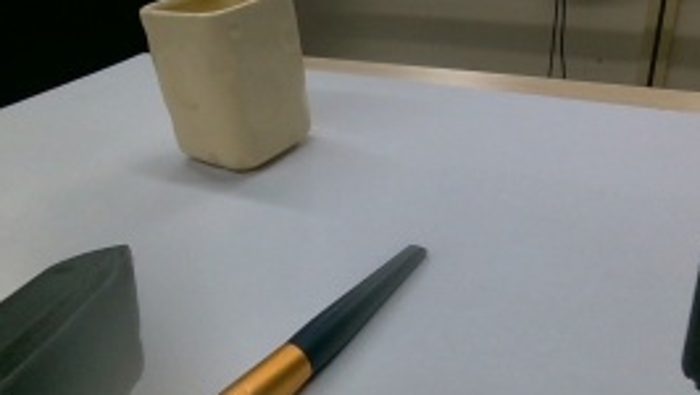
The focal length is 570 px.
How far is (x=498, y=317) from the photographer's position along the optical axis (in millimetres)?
247

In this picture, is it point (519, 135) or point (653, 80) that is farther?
point (653, 80)

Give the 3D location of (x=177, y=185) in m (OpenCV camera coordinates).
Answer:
(-0.118, -0.008, 0.395)

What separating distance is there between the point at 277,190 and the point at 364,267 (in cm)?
10.6

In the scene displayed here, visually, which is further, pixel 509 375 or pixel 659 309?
pixel 659 309

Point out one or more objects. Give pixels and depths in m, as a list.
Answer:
- slimmer brush (280, 383): 0.212 m
- cream square cup (225, 72): 0.359 m

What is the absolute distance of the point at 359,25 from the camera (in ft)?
5.642

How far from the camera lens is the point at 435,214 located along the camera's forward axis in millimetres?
325

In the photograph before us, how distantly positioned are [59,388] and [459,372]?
0.178 metres

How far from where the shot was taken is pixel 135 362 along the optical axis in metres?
0.088

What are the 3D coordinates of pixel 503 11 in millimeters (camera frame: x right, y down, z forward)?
(396, -475, 1483)

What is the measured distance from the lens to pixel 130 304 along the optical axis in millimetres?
87

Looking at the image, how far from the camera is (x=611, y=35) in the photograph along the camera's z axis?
4.559 ft

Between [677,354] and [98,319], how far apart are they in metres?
0.217

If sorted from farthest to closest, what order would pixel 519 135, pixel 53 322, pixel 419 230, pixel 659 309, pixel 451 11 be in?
pixel 451 11 > pixel 519 135 > pixel 419 230 > pixel 659 309 > pixel 53 322

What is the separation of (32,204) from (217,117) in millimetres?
143

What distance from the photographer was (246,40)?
36.1 cm

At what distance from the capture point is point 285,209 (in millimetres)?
350
